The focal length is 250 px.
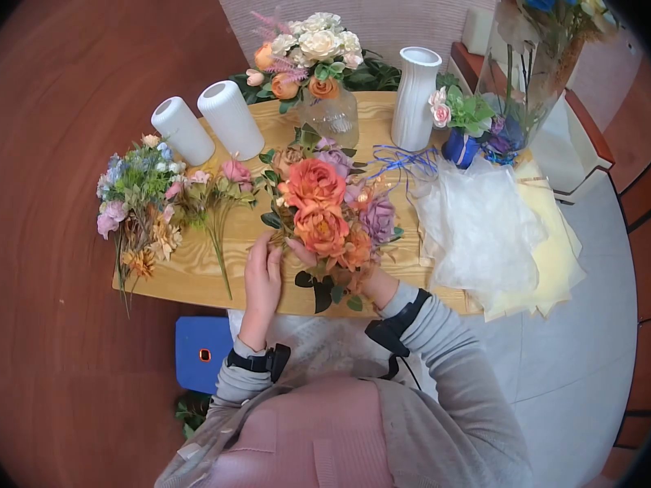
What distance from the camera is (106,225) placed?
17.63 inches

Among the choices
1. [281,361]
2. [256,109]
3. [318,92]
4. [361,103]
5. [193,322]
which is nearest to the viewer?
[318,92]

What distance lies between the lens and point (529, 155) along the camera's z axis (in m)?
0.46

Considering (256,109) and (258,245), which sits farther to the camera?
(256,109)

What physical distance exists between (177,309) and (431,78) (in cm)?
102.2

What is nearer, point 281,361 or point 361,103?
point 281,361

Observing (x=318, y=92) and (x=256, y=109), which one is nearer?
(x=318, y=92)

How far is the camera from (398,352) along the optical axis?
38.0 centimetres

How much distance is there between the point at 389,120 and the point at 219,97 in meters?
0.41

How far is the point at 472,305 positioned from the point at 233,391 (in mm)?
442

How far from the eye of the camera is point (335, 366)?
0.47 meters

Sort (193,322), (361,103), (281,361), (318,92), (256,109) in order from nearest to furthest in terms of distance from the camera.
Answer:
(318,92) < (281,361) < (361,103) < (256,109) < (193,322)

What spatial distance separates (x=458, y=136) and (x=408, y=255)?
0.912 ft

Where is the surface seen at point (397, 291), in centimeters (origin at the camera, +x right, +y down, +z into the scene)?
(10.9, 7.2, 36.2)

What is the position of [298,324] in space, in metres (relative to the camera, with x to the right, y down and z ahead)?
(-0.065, 0.197, 0.589)

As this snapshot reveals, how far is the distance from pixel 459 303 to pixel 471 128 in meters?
0.32

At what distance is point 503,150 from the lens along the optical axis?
47.9 cm

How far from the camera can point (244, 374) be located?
349 millimetres

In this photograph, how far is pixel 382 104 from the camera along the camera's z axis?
588mm

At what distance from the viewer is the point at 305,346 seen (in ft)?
1.81

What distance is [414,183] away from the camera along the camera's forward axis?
0.49 meters

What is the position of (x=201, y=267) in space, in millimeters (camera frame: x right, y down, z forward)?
(-273, 52, 499)

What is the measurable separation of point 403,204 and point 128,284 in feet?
2.37
